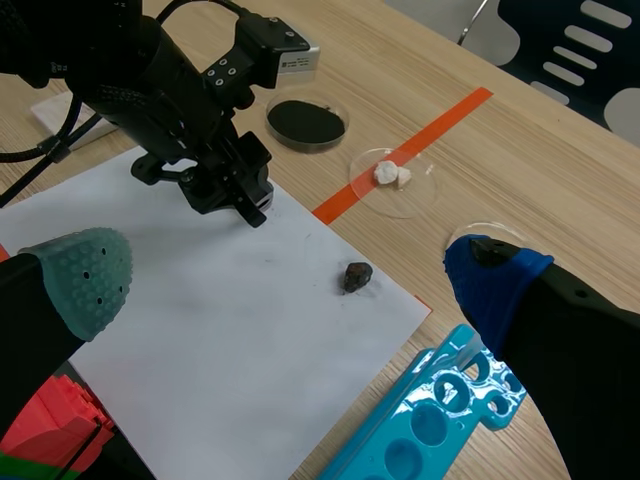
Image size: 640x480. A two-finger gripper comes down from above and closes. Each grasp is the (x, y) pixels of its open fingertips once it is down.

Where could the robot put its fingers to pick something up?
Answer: [[364, 190], [405, 162]]

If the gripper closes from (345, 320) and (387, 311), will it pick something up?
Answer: No

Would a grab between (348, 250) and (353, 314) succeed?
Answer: Yes

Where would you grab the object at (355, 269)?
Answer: [[331, 270], [379, 291]]

